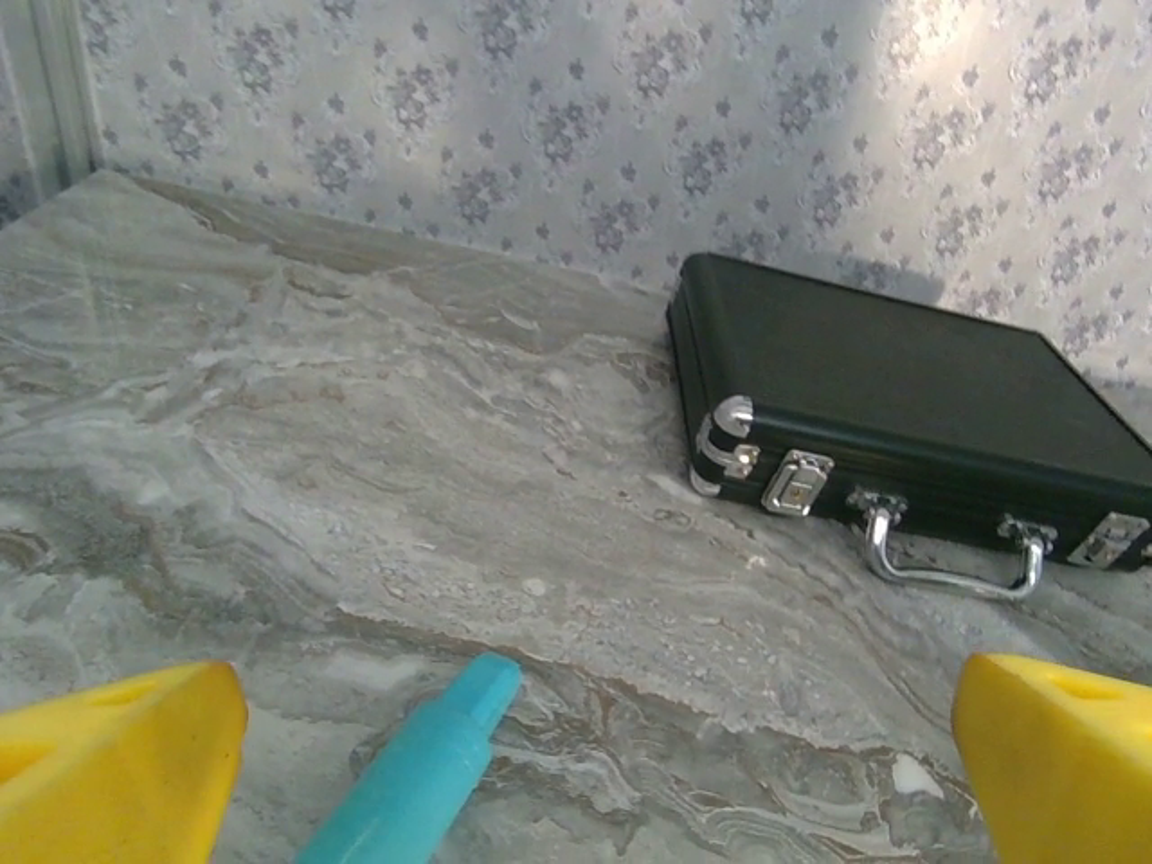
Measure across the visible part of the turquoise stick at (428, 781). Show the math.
Physical size ≈ 3.1 cm
Edge pixels: (385, 747), (462, 807)
Size in the image = sqrt((462 - 385)^2 + (807 - 747)^2) = 98 px
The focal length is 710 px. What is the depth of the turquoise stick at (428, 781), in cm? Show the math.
Distance from the camera = focal length * physical size / size in the image = 710 * 3.1 / 98 = 22.5 cm
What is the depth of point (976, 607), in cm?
38.3
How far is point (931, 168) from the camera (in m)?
0.572
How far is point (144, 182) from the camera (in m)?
0.538
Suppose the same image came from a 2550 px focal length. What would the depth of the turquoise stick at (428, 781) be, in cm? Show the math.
Distance from the camera = focal length * physical size / size in the image = 2550 * 3.1 / 98 = 80.7 cm
